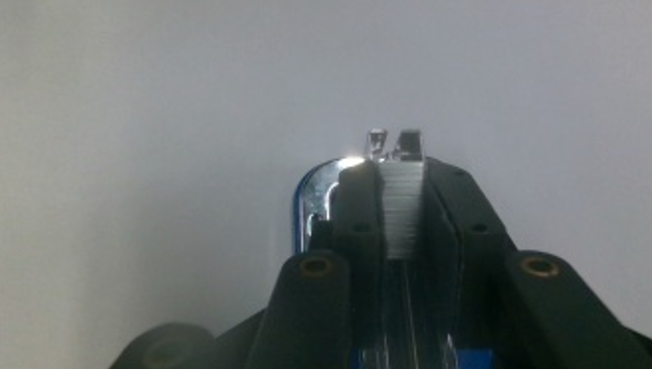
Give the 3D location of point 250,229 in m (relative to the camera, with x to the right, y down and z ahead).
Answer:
(-0.025, 0.015, 0.147)

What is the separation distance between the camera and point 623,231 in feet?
0.478

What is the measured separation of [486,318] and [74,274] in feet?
0.415

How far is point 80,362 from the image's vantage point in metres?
0.132

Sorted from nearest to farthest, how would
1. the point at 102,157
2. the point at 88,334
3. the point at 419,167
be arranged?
1. the point at 419,167
2. the point at 88,334
3. the point at 102,157

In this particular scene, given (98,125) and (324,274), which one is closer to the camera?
(324,274)

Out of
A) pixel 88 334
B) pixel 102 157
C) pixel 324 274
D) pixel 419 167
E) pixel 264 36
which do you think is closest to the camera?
pixel 324 274

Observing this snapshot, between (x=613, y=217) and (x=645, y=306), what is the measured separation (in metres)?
0.031

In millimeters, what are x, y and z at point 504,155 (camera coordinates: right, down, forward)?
(68, -11, 157)

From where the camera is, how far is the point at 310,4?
0.608 feet

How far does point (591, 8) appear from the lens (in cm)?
18.7

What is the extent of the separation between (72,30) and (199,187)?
0.090 m

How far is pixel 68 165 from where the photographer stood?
0.157 meters

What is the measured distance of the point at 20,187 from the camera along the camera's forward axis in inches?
6.04

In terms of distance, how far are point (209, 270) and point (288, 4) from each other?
4.55 inches

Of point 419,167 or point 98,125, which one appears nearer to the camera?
point 419,167

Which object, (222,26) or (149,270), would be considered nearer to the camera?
(149,270)

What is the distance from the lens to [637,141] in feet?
0.524

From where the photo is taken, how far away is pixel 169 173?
0.508 feet

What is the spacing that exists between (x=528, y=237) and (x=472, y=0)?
0.110 m

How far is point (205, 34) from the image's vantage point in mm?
179

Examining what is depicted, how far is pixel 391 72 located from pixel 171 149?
0.291 ft

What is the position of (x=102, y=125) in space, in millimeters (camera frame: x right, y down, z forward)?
(-81, -21, 163)
